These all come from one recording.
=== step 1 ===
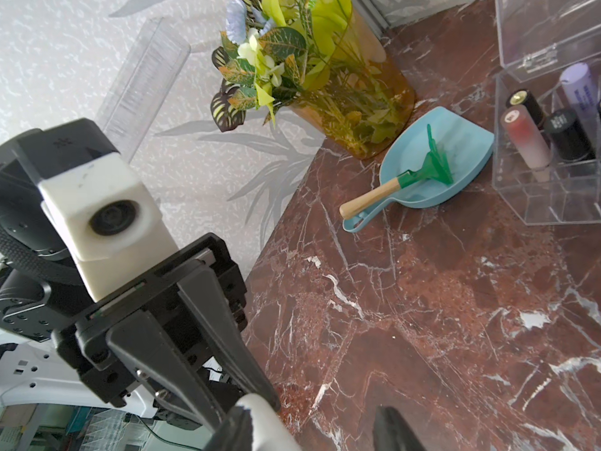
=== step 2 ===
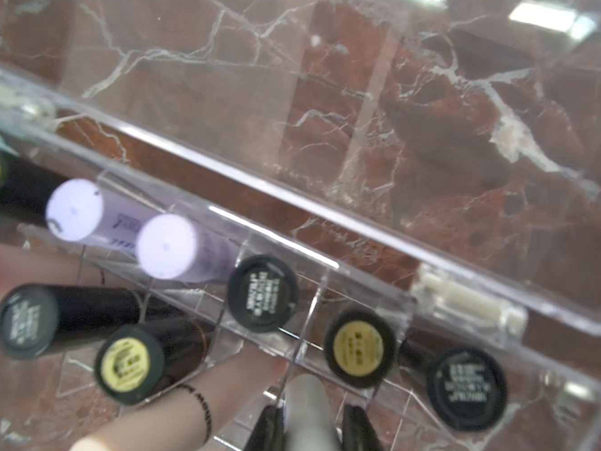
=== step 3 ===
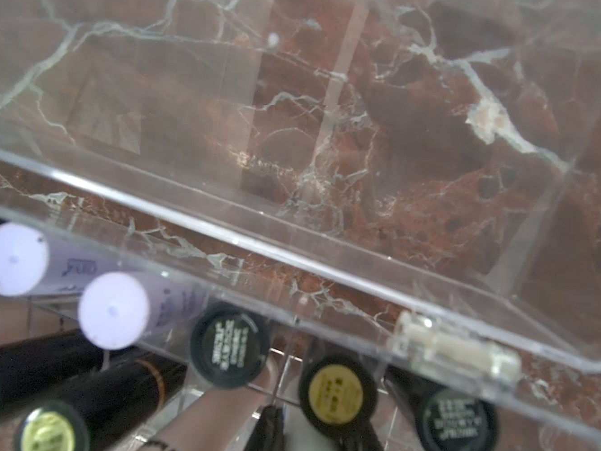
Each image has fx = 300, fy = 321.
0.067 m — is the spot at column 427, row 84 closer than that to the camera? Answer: no
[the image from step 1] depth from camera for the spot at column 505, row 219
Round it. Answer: 0.30 m
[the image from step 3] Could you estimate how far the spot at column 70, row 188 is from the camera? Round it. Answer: 0.17 m
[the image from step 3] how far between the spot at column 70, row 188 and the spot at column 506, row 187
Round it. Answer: 0.23 m
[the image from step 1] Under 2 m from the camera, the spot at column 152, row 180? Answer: yes
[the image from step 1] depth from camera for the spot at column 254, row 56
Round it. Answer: 0.44 m
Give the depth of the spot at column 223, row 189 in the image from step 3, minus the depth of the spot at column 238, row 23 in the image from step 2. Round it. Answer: -0.03 m
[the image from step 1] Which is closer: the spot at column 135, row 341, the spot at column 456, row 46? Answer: the spot at column 135, row 341
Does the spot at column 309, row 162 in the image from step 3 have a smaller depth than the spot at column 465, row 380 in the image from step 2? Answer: no
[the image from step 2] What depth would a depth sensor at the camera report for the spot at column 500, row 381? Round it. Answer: 0.07 m
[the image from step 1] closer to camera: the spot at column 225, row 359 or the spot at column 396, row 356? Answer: the spot at column 225, row 359
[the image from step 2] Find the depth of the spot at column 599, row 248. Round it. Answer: 0.15 m
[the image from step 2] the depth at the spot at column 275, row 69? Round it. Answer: 0.19 m
